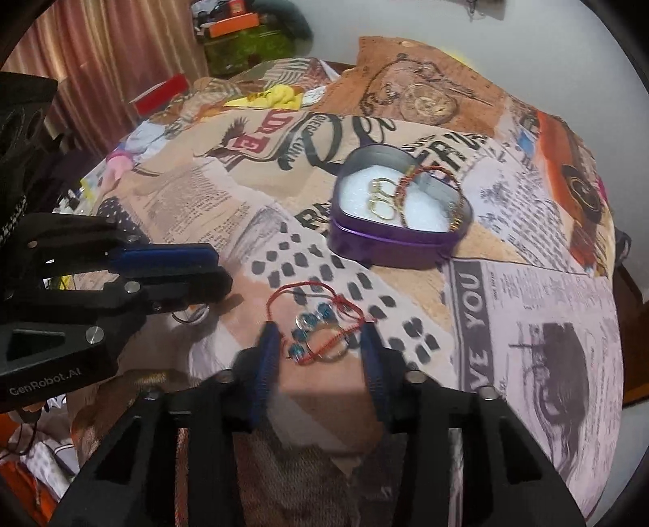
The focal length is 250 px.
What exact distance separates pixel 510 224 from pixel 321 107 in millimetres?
487

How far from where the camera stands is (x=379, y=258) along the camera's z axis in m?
0.151

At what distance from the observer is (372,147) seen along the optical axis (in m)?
0.179

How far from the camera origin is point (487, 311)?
13.8cm

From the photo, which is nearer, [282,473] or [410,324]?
[282,473]

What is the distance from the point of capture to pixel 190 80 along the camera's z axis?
1.182m

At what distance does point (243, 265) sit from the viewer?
147 millimetres

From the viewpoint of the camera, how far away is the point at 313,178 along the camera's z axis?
216 mm

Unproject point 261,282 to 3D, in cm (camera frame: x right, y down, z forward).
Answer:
(-3.1, 0.8, 14.1)

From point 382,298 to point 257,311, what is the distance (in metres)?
0.071

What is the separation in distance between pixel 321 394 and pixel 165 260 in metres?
0.093

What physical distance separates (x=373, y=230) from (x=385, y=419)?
9.7 centimetres

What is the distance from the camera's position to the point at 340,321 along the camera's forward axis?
132mm

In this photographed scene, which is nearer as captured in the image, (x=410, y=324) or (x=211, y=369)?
(x=211, y=369)

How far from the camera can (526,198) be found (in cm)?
19.5

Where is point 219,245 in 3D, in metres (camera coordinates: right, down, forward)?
(-0.067, -0.015, 0.165)

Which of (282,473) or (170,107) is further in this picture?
(170,107)
